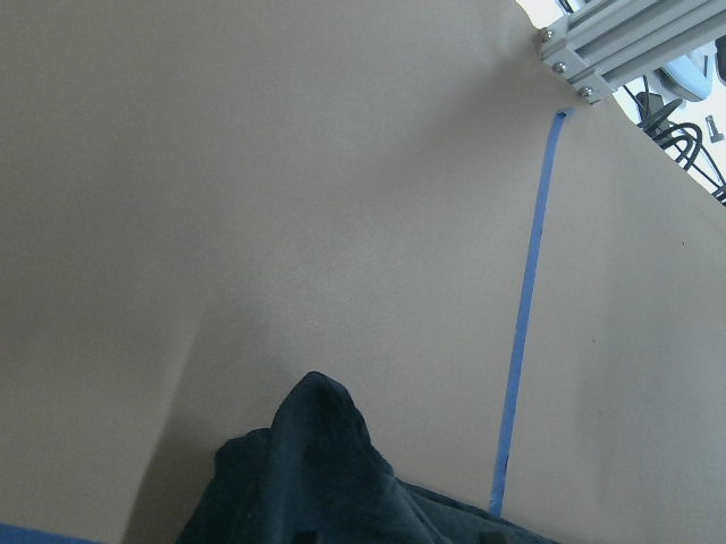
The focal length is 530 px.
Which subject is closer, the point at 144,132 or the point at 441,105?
the point at 144,132

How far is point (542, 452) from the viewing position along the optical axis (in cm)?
32.9

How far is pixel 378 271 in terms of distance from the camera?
287 millimetres

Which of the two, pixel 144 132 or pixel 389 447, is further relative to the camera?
pixel 389 447

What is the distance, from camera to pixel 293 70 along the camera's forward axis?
280mm

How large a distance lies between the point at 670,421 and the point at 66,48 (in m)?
0.47

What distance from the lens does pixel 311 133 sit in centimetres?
27.9

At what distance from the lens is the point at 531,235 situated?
36.2cm

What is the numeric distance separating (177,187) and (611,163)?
0.35 meters

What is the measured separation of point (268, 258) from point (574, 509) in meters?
0.25

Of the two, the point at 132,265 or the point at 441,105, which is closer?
the point at 132,265

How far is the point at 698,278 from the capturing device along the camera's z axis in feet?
1.57

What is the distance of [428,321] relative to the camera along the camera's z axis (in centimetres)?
29.9

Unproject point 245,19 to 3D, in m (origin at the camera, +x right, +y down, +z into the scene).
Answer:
(-0.060, -0.131, 0.270)

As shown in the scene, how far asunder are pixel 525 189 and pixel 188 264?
0.24 metres

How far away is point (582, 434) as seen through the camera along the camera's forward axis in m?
0.35

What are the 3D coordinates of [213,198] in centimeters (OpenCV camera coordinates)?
(-6.9, -3.5, 24.3)

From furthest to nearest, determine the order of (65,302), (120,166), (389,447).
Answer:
(389,447), (120,166), (65,302)

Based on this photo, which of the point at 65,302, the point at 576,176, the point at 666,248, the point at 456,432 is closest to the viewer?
the point at 65,302

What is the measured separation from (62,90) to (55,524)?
0.17 meters

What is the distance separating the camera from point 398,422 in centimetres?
27.6

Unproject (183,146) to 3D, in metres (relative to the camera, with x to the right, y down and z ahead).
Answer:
(-0.082, -0.059, 0.240)

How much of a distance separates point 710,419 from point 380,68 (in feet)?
1.31
